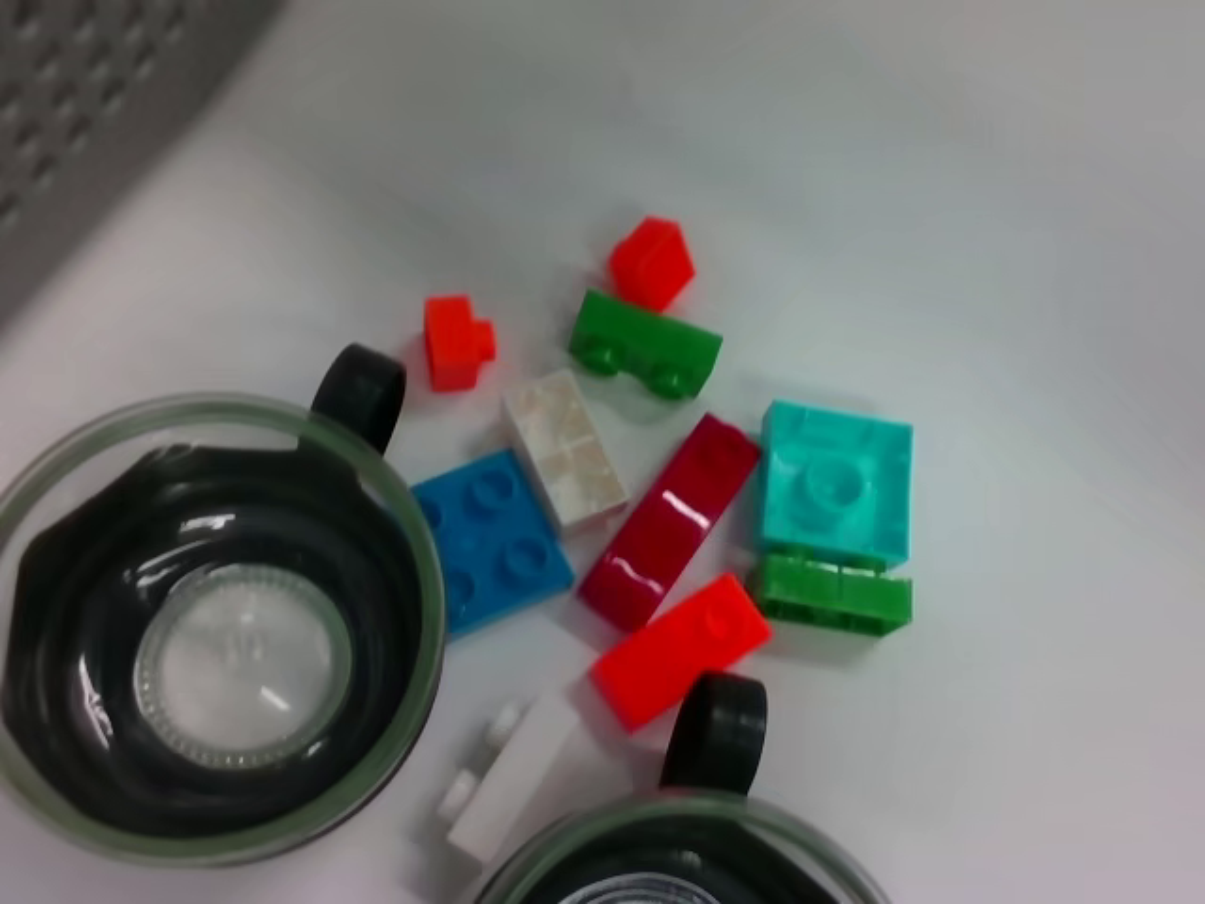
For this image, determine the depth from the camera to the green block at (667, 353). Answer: 24.5 centimeters
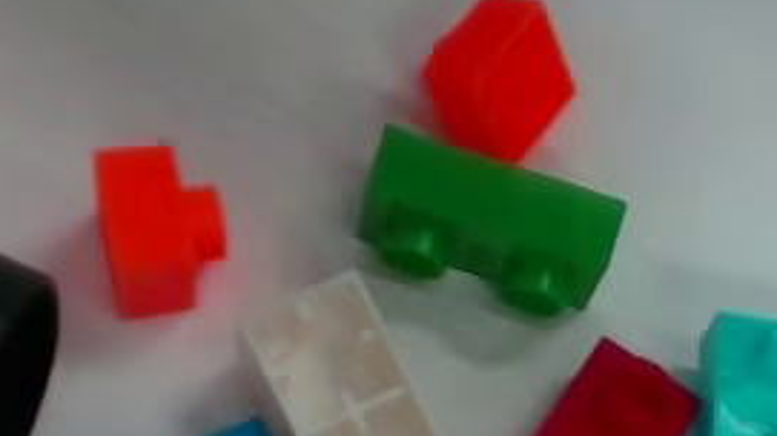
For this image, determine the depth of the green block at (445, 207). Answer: 21.1 centimeters
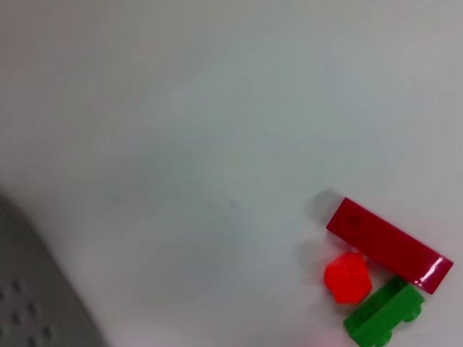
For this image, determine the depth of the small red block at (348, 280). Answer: 17.6 centimeters
